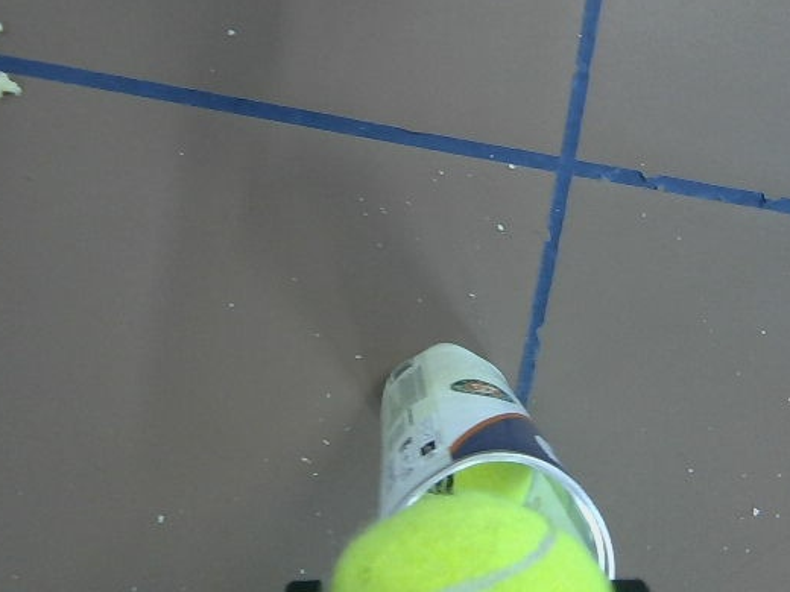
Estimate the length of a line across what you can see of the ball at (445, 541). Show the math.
Real span ≈ 5.2 cm
Edge pixels: (353, 541), (578, 541)
Span in the image = 578 - 353 = 225 px
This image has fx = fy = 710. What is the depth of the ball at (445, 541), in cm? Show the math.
Depth = focal length × real span / span in the image = 710 × 5.2 / 225 = 16.4 cm
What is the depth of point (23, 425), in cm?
41.8
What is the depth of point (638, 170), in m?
0.430
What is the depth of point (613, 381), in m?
0.433
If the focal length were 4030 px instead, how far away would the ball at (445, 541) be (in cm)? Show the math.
Depth = focal length × real span / span in the image = 4030 × 5.2 / 225 = 93.1 cm
